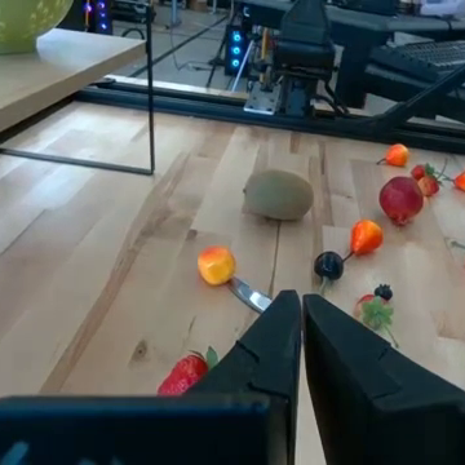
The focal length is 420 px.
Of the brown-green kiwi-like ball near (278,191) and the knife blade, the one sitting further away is the brown-green kiwi-like ball.
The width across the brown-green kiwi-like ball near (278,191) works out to 6.9 cm.
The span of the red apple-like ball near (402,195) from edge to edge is 4.6 cm.
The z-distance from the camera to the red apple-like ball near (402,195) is 44.8 cm.
